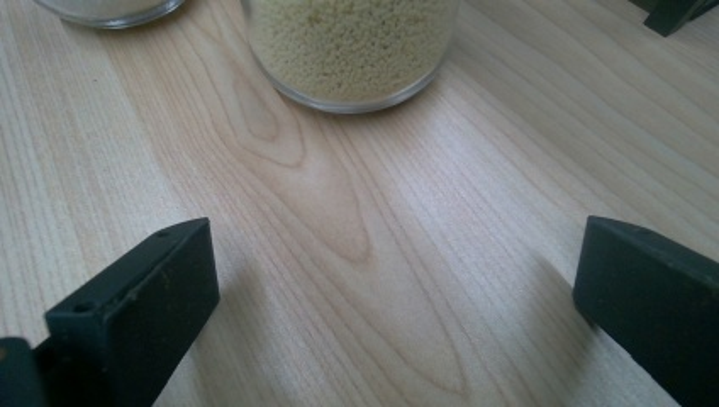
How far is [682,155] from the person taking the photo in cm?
10.2

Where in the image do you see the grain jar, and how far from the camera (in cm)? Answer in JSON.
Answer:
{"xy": [351, 44], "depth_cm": 8.1}

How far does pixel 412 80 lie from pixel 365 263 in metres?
0.049

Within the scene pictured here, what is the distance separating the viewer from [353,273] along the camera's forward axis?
8.6 cm

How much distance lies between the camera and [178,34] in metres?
0.120

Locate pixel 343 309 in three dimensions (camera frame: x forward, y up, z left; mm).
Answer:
(82, -24, 3)

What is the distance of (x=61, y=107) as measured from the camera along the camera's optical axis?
105 millimetres

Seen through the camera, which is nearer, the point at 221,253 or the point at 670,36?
the point at 221,253

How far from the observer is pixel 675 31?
0.124 meters

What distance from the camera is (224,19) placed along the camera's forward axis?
4.90 inches

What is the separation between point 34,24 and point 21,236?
0.260 feet

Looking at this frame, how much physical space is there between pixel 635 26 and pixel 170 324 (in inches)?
6.40

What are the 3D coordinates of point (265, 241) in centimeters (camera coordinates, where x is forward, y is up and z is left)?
(8.9, -0.9, 2.2)

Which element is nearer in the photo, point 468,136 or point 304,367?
point 304,367

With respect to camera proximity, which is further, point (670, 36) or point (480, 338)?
point (670, 36)

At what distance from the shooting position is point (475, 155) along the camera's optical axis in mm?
101

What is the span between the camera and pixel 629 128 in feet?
0.347
